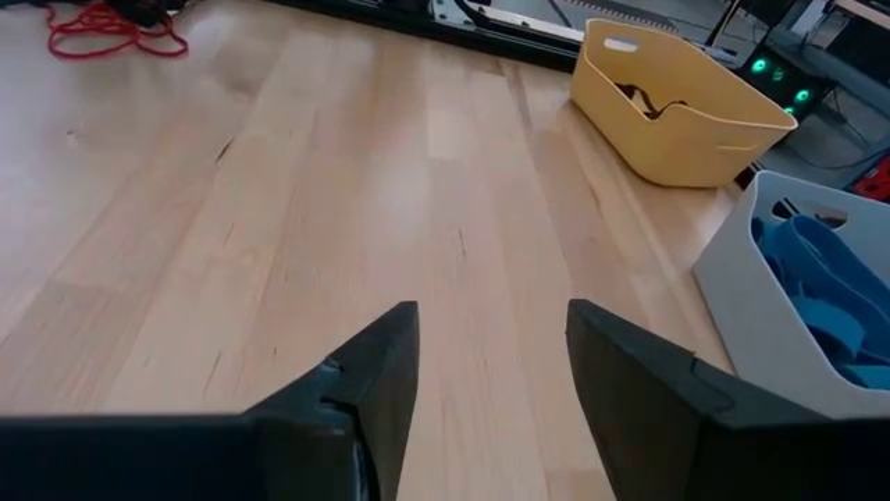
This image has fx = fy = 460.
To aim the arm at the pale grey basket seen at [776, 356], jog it seventeen centimetres right and nine centimetres down.
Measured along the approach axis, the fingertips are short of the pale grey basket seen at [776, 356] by twelve centimetres.
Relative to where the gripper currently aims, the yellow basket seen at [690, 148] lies twenty centimetres right and zero centimetres up.
